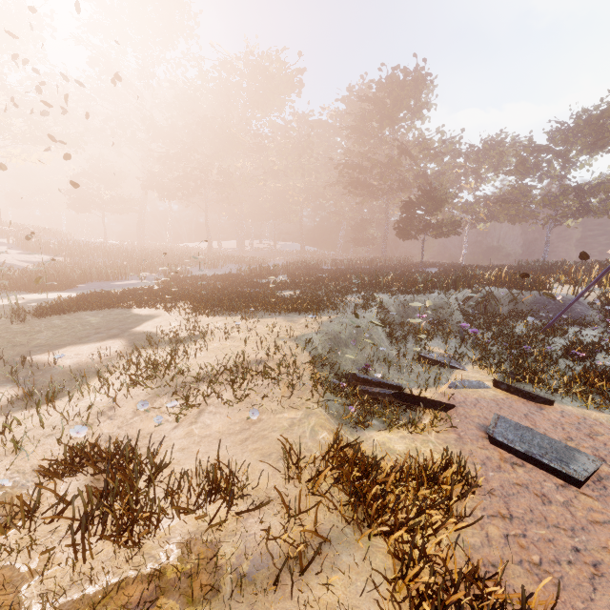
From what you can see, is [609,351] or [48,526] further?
[609,351]

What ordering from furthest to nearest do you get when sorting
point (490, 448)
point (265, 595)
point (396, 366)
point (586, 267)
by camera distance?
point (586, 267), point (396, 366), point (490, 448), point (265, 595)

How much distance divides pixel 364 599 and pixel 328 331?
6.97 metres

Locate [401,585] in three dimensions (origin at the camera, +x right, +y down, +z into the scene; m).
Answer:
(0.90, 2.62, 2.84)

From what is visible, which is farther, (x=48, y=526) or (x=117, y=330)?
(x=117, y=330)

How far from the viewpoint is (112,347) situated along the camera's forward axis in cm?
918

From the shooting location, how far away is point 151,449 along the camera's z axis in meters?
5.25

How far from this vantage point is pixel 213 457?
487 centimetres

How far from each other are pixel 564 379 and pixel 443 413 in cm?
363

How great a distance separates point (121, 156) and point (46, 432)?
58.8 m

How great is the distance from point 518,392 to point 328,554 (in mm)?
6101

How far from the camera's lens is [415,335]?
11.5 m

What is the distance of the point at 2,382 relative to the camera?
7129 millimetres

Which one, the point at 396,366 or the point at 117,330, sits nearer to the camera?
the point at 396,366

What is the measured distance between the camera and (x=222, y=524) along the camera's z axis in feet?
11.1

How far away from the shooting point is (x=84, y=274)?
2331cm

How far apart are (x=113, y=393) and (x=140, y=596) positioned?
4.38 metres

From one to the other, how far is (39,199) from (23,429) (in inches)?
3130

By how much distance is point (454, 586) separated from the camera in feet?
9.30

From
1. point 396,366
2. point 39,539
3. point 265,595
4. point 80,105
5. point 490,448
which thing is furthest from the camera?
point 80,105

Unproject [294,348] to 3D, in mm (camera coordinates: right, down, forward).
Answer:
(-280, 1107, 7785)

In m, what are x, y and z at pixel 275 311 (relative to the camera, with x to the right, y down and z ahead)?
(-1.07, 0.23, 11.20)

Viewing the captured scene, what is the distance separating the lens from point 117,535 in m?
3.21
